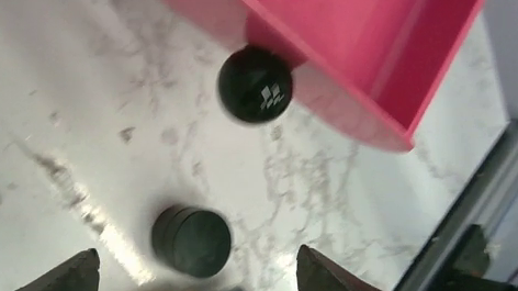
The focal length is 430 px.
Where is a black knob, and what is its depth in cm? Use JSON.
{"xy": [255, 84], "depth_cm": 16.1}
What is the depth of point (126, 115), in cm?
27.0
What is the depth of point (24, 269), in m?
0.244
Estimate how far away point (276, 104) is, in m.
0.165
